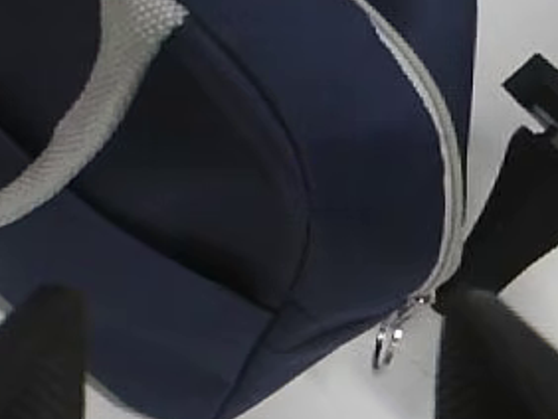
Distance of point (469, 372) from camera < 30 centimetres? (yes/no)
yes
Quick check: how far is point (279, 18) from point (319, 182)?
4.0 centimetres
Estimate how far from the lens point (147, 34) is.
21.0 centimetres
